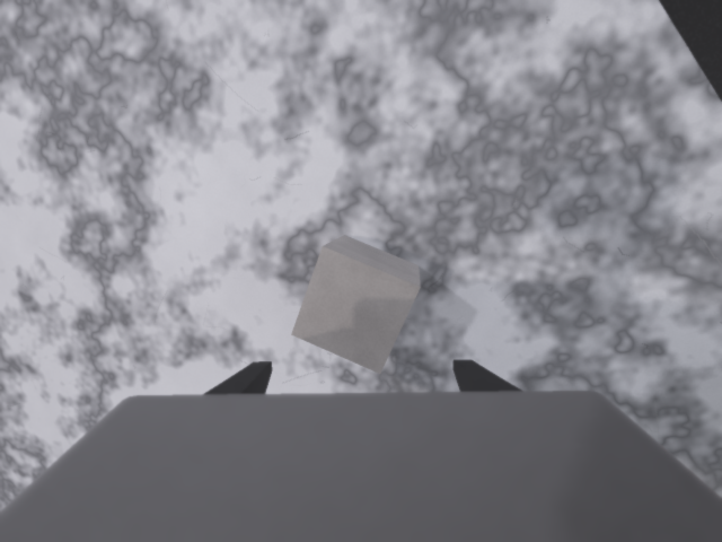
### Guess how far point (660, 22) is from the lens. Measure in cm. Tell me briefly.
Looking through the camera, point (660, 22) is about 13.0 cm away.

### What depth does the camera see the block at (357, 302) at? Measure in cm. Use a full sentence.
Measured from the camera, the block at (357, 302) is 13.2 cm away.

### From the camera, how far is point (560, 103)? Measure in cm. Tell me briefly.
Measured from the camera, point (560, 103) is 14.2 cm away.

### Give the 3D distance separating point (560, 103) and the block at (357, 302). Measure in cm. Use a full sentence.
The Euclidean distance from point (560, 103) to the block at (357, 302) measures 13.0 cm.

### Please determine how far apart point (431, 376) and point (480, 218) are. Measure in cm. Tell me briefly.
The Euclidean distance from point (431, 376) to point (480, 218) measures 9.4 cm.

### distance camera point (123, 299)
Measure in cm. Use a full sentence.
The distance from the camera to point (123, 299) comes out to 20.6 cm.

